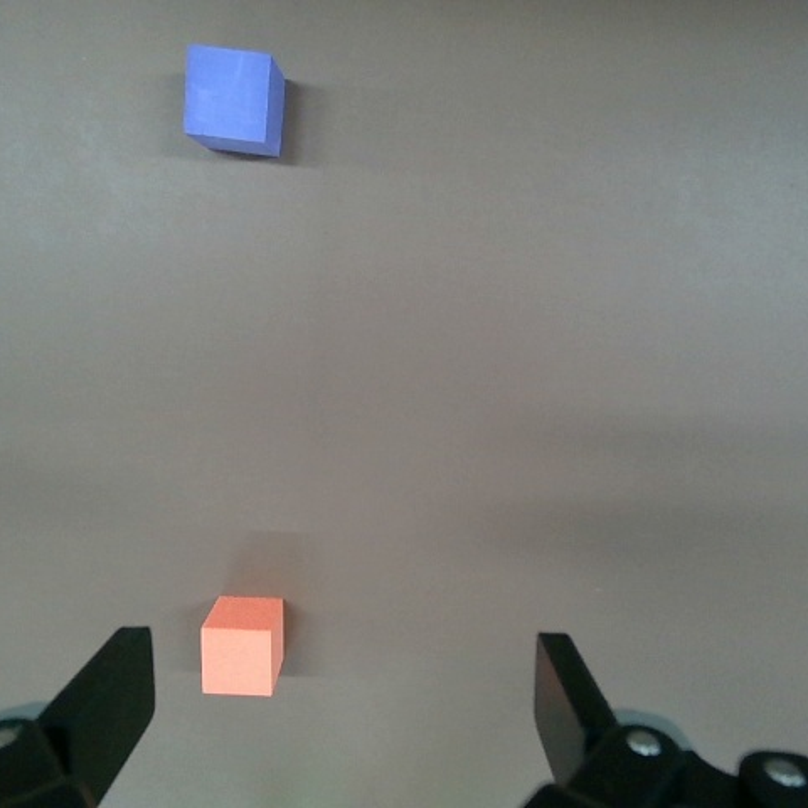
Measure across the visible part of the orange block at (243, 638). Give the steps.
Actual size ~ 8.4 cm
Opposite edges: (243, 596), (243, 696)
Size in pixels = 696 - 596 = 100 px
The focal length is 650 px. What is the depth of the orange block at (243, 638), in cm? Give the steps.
Distance = focal length * actual size / size in pixels = 650 * 8.4 / 100 = 54.6 cm
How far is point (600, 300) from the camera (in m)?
0.55
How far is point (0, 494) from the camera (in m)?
0.58
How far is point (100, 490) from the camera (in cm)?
58.0
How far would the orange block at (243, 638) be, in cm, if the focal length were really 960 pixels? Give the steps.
Distance = focal length * actual size / size in pixels = 960 * 8.4 / 100 = 80.6 cm
